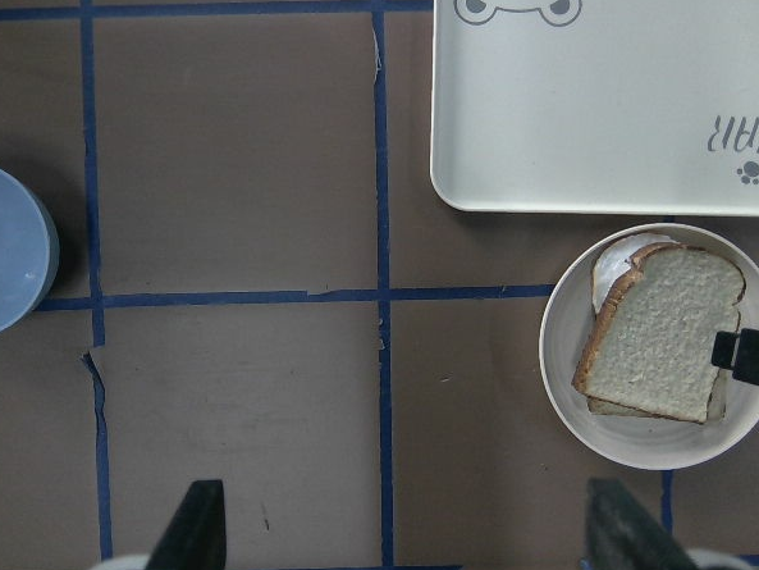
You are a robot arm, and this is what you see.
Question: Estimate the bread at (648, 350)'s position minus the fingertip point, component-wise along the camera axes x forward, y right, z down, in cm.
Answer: [30.5, 21.8, -0.2]

